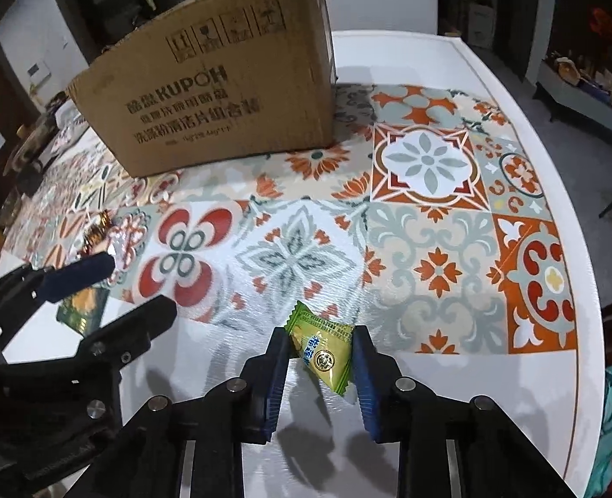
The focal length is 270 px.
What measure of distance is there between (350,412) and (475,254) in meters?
0.122

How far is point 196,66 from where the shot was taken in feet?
0.486

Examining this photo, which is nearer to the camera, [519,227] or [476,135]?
[519,227]

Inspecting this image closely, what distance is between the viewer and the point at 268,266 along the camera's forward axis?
0.175 meters

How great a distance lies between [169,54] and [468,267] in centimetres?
25.1

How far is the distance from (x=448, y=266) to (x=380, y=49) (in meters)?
0.398

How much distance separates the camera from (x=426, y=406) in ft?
0.200

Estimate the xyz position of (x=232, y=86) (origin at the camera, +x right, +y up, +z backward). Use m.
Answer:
(-0.056, 0.120, -0.166)

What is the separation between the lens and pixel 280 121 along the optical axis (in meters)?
0.196

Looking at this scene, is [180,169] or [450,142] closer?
[450,142]

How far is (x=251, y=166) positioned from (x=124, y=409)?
23.0 centimetres

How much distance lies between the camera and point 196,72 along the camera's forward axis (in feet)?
0.502

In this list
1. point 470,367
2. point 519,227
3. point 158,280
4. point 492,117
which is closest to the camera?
point 470,367

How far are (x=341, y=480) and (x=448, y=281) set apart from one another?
0.131 m

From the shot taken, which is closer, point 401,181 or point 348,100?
point 401,181

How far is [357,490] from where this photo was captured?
0.315 feet

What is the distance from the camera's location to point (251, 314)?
160 millimetres

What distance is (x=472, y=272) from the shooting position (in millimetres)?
143

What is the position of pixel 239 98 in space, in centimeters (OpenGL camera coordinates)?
(-5.1, 11.4, -17.6)

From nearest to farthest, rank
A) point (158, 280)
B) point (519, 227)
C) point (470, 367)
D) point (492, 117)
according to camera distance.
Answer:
point (470, 367), point (519, 227), point (158, 280), point (492, 117)

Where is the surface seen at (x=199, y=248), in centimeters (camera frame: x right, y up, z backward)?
(-8.2, 0.1, -19.5)

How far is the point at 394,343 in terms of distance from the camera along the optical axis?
0.134m

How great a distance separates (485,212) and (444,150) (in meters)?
0.070
